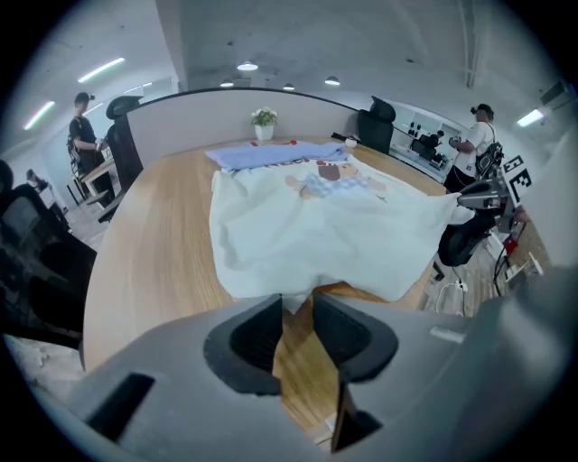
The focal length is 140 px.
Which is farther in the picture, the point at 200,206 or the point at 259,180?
the point at 259,180

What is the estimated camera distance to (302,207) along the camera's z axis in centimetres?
19.7

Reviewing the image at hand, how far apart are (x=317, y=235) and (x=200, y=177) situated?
11.40 inches

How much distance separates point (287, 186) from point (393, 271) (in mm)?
209

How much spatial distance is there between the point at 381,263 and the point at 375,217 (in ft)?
0.280

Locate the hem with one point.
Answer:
(298, 291)

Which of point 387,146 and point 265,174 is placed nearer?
point 265,174

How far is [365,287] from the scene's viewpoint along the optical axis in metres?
0.123

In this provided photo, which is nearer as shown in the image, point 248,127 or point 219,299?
point 219,299

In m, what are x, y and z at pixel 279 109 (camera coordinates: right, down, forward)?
(-0.073, -0.611, 0.569)

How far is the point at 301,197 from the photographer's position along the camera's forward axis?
0.705ft

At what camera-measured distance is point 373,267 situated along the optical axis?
139mm

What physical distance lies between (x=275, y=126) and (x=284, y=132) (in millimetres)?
62

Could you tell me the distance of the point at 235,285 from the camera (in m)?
0.113

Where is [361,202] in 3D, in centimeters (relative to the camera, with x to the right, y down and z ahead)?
(12.1, -4.6, 22.7)

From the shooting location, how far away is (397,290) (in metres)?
0.122

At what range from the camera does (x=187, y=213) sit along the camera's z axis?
0.579ft

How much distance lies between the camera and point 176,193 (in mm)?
213
